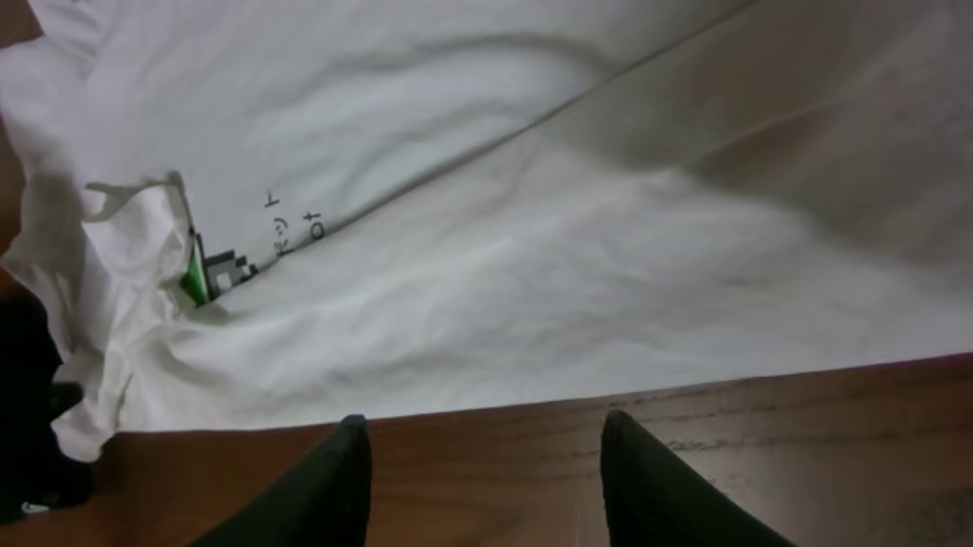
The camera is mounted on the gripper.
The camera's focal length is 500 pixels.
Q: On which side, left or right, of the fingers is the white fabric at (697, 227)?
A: right
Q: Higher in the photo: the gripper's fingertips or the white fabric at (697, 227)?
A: the white fabric at (697, 227)
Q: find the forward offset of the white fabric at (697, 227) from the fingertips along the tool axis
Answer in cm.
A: 9.0
